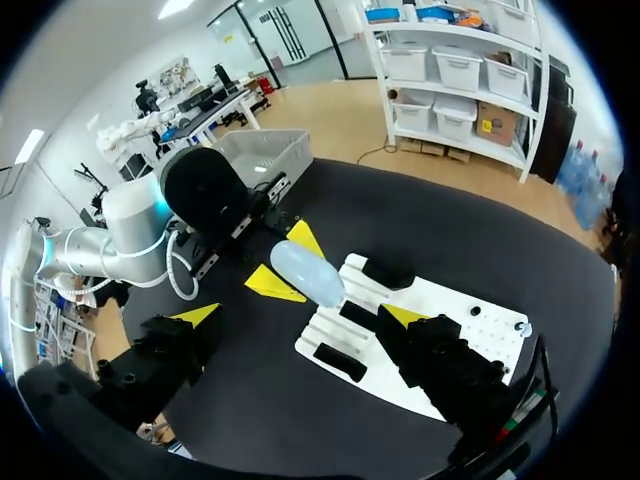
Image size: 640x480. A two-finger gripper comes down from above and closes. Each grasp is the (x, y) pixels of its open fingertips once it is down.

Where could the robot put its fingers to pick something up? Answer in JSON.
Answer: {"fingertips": [[380, 295], [394, 264]]}

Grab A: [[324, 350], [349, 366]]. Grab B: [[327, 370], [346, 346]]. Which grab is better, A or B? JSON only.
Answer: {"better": "B", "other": "too_narrow"}

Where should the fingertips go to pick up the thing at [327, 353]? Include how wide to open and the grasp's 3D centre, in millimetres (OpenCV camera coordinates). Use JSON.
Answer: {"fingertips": [[333, 376], [352, 347]], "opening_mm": 43, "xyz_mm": [42, 152, 215]}

